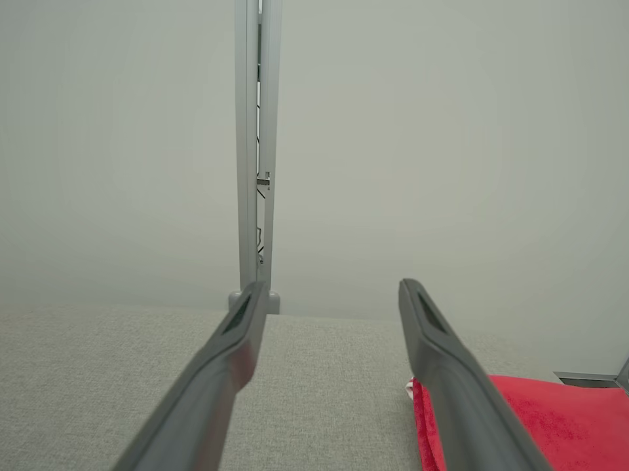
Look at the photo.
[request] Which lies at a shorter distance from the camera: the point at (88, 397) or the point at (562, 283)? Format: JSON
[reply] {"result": "point at (88, 397)"}
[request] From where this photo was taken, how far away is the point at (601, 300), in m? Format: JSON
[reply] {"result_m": 0.70}
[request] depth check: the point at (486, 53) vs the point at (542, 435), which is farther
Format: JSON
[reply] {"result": "point at (486, 53)"}
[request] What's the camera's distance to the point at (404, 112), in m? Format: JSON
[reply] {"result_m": 0.56}
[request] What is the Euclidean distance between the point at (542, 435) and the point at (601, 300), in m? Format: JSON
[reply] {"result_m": 0.69}
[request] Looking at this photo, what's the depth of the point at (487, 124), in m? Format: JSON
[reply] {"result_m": 0.57}
